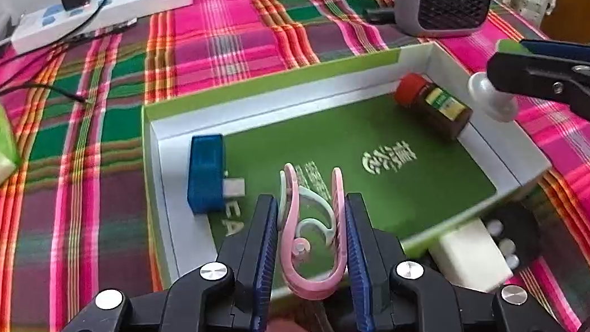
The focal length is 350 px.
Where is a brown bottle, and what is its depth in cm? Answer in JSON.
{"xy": [433, 110], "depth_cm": 23.4}
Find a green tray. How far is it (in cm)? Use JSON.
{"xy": [172, 182], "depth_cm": 21.3}
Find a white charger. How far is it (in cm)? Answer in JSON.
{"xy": [473, 252], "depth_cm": 15.4}
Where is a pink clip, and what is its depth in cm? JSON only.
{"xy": [301, 245], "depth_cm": 10.5}
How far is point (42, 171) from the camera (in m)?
0.21
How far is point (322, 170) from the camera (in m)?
0.23
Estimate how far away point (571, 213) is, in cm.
19.7
